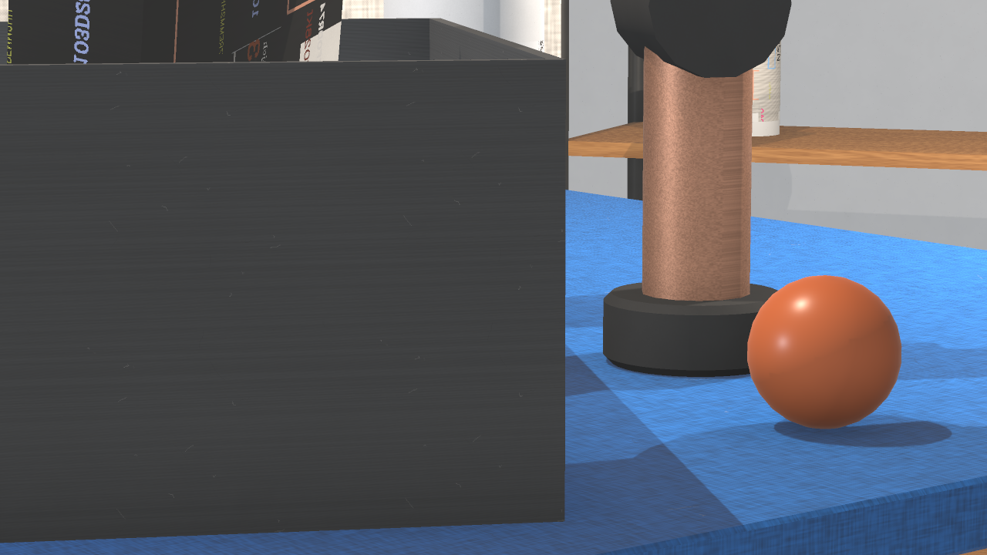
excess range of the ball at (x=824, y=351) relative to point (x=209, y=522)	14 cm
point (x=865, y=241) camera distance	164 cm
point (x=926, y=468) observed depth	96 cm
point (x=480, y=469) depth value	87 cm
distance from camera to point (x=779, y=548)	88 cm
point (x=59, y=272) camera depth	84 cm
